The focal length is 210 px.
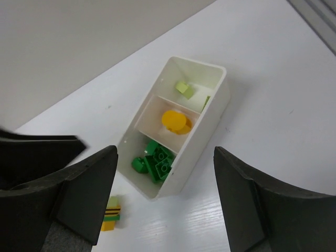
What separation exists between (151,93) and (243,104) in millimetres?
192

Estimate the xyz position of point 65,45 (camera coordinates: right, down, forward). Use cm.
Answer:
(-29.8, -21.7, 56.3)

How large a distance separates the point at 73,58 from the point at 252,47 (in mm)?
494

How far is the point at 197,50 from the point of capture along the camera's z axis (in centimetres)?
52.9

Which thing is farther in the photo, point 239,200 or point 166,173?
point 166,173

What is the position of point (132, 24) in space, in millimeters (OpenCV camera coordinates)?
(-108, -272, 560)

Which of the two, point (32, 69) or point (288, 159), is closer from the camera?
point (288, 159)

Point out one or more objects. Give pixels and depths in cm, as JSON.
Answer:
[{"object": "divided tray", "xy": [203, 144], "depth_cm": 41.5}]

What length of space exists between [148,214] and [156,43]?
467 mm

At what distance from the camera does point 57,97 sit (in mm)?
732

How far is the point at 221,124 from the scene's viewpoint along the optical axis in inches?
17.13

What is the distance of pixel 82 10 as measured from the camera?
0.494 metres

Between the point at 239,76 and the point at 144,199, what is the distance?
1.133 ft

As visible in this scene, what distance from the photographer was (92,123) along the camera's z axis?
0.623 m

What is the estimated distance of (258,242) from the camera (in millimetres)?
73

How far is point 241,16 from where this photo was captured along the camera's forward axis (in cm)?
50.2

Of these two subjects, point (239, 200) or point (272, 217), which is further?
point (239, 200)

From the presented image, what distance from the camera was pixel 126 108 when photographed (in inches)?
22.80
